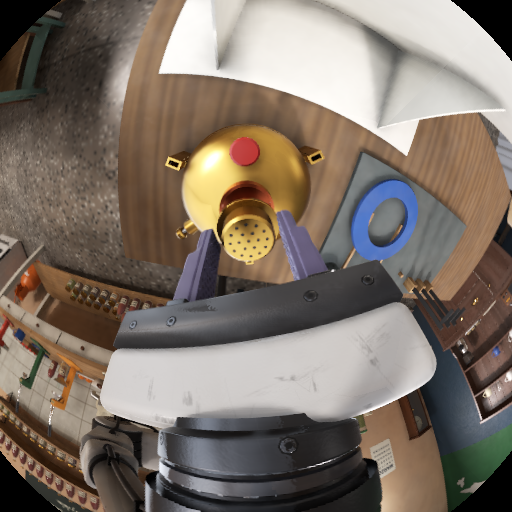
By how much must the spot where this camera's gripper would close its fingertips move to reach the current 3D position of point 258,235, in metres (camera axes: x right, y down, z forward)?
(0.009, 0.006, -0.014)

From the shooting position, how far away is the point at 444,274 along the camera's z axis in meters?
0.454

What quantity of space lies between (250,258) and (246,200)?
44 mm

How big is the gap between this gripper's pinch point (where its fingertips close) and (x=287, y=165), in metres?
0.099

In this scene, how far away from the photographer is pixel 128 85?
159 millimetres

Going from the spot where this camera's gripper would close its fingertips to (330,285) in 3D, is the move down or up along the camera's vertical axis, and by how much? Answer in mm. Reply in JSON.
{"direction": "down", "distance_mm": 30}

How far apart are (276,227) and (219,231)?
46 millimetres

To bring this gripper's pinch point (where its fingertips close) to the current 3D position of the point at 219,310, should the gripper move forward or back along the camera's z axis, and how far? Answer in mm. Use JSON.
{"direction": "back", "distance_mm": 87}

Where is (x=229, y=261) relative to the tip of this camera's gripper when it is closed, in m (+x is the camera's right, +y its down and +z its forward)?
(-0.043, 0.030, 0.209)

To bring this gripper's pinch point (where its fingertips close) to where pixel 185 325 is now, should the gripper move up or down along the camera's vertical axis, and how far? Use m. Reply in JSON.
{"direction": "down", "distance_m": 0.044}

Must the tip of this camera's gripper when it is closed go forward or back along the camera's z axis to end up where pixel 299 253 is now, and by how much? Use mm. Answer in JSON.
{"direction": "back", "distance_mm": 55}

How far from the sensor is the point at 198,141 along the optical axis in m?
0.232

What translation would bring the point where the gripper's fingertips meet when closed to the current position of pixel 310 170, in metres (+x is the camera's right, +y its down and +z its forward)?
(0.090, -0.110, 0.116)

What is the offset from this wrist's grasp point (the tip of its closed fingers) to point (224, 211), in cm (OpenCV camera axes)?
(-1.7, -1.4, -0.8)

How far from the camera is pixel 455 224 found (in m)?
0.321

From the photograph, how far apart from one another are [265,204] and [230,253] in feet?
0.149

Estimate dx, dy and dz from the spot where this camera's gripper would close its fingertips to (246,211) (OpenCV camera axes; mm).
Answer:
(0, -11, -17)

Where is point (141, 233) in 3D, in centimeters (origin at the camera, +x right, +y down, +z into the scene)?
(-21.0, -4.1, 31.1)

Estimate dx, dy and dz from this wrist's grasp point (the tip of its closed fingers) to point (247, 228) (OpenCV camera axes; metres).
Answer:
(0.001, 0.001, -0.018)

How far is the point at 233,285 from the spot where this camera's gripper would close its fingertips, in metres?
1.421
